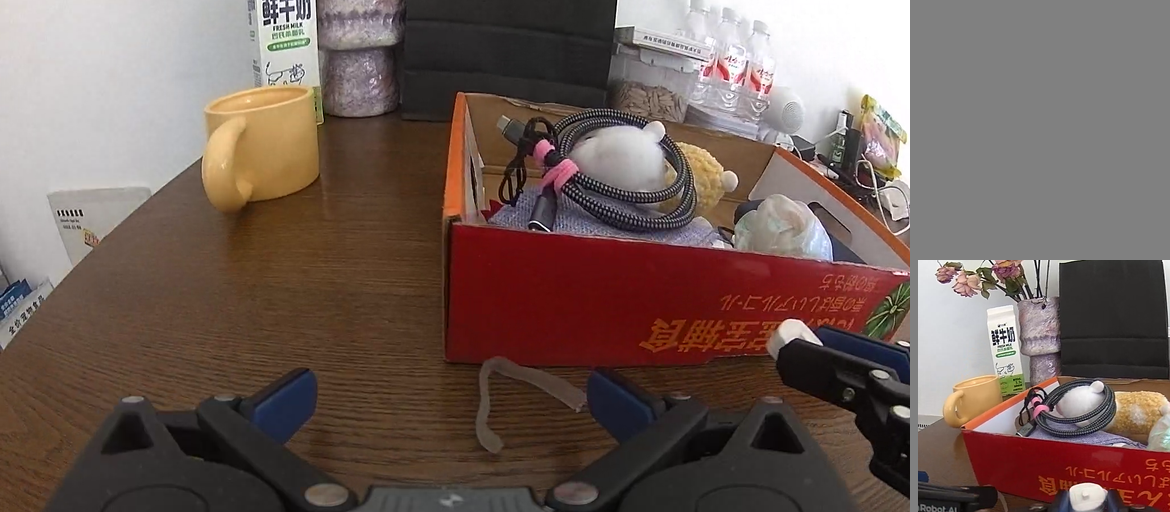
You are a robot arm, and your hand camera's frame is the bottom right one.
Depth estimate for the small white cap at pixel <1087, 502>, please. Maybe 0.123 meters.
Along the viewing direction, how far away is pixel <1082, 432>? Roughly 0.233 meters from the viewpoint.
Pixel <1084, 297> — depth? About 0.562 meters.
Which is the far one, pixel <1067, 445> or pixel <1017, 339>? It's pixel <1017, 339>.
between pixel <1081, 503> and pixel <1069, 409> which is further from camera It's pixel <1069, 409>.
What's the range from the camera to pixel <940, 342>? Pixel <940, 342> sits about 0.997 meters away.
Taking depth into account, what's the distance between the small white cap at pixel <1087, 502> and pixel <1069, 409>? Estimated: 0.150 meters.
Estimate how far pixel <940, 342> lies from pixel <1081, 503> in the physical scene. Somewhere around 1.023 meters.
